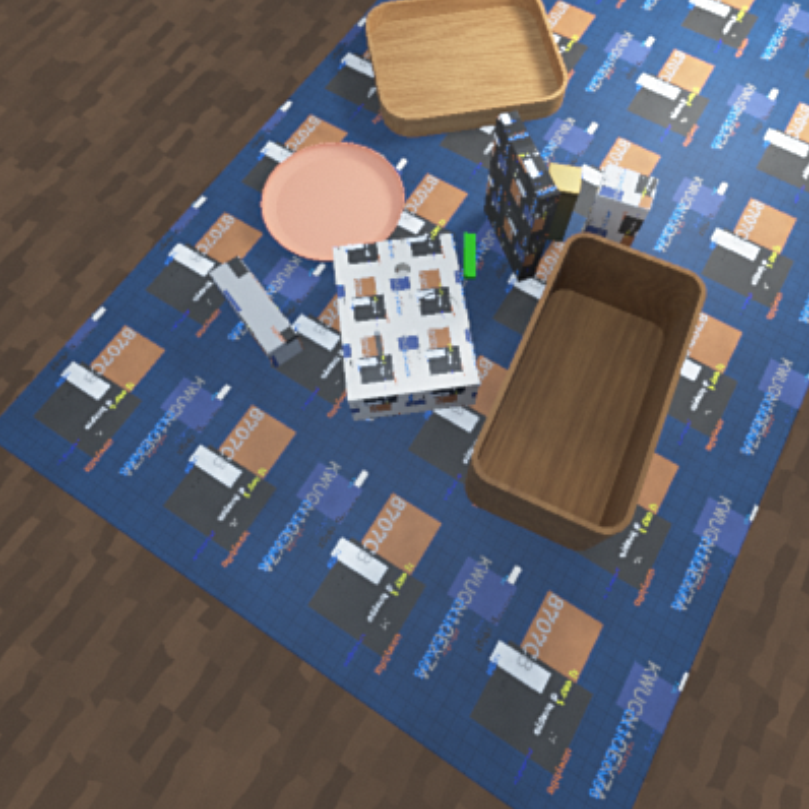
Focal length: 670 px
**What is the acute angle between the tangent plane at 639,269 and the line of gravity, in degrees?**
1

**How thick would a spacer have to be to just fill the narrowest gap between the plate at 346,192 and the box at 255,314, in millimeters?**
55

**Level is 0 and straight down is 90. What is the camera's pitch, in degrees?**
71

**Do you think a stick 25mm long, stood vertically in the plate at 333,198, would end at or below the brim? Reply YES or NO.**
NO

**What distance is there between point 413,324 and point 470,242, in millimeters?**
173

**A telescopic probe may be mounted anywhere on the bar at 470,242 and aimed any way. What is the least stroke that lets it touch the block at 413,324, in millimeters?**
14

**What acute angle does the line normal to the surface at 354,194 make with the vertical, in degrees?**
0

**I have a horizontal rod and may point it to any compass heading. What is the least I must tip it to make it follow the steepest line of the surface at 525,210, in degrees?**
90

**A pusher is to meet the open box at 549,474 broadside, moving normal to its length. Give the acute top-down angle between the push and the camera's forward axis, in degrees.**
65

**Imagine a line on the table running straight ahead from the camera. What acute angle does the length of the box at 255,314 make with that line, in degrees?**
32

